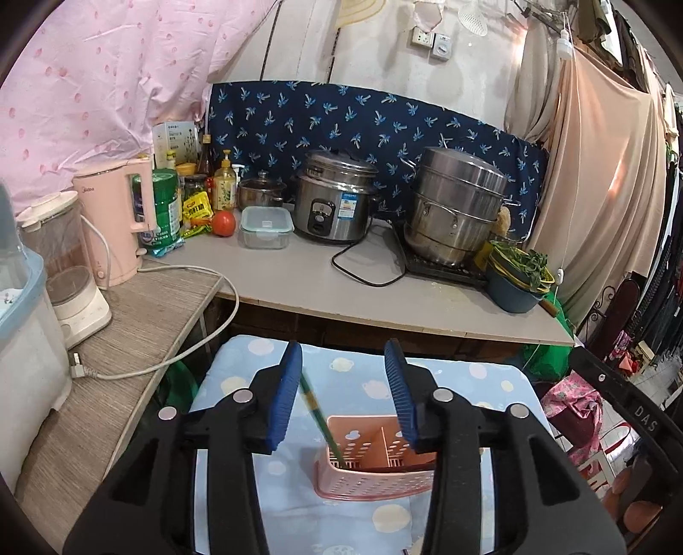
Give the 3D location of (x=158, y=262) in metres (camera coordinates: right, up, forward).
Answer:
(-0.432, 0.034, 0.506)

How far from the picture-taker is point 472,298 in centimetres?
70.8

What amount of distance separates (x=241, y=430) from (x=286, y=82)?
1065 millimetres

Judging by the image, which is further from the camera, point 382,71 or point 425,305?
point 382,71

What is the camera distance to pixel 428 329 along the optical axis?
1.835ft

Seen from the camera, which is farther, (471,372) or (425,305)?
(425,305)

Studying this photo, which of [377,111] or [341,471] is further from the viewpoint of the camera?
[377,111]

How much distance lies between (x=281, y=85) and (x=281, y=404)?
1056mm

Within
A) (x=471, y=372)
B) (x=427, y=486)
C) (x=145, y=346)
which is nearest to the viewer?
(x=427, y=486)

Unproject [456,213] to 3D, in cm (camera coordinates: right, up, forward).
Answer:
(30.2, 16.8, 63.4)

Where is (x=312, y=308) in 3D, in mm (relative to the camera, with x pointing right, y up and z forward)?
(-63, -65, 539)

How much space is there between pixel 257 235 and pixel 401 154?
2.061 feet

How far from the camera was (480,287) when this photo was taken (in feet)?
2.531

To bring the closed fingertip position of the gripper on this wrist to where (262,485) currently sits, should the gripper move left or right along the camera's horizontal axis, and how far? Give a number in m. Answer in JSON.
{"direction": "left", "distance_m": 0.105}

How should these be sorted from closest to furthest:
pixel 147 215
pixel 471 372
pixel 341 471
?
pixel 341 471
pixel 147 215
pixel 471 372

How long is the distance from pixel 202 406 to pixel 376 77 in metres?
1.196

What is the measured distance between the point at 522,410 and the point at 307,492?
0.327 metres

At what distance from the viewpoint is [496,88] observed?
0.808 meters

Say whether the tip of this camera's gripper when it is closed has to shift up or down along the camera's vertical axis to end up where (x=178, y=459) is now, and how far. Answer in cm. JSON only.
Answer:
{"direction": "down", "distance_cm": 1.7}

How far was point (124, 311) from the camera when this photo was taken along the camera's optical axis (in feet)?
1.173

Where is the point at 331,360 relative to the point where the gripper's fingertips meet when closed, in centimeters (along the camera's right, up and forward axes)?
(-2.2, -12.2, 34.8)

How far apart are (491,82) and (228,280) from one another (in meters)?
1.306

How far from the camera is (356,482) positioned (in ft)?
0.675

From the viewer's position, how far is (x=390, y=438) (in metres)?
0.266

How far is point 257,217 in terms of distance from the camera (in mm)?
724

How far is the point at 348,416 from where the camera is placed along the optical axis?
0.757 ft

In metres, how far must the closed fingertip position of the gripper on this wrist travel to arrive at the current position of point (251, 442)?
0.074
